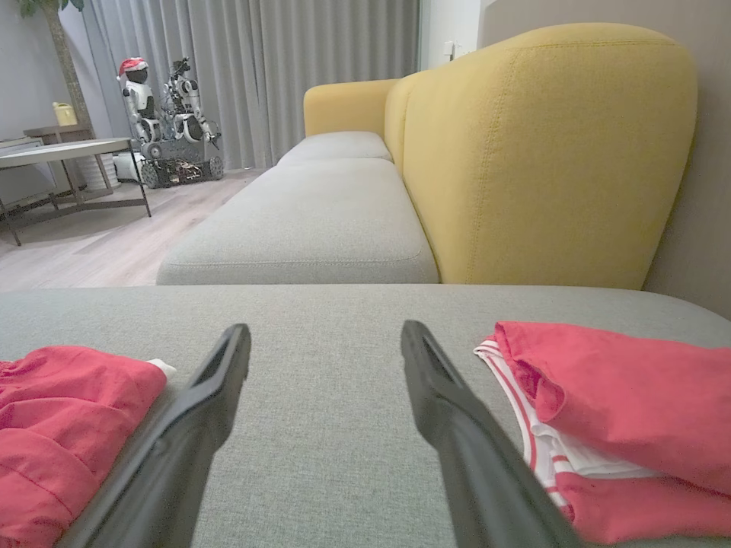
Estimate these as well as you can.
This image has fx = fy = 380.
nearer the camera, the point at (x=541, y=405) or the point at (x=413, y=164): the point at (x=541, y=405)
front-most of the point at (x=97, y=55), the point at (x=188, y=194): the point at (x=188, y=194)
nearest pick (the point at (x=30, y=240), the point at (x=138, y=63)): the point at (x=30, y=240)
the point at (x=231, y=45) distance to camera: 337 centimetres
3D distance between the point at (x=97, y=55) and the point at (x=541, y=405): 451 centimetres
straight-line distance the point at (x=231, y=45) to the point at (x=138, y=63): 83 centimetres
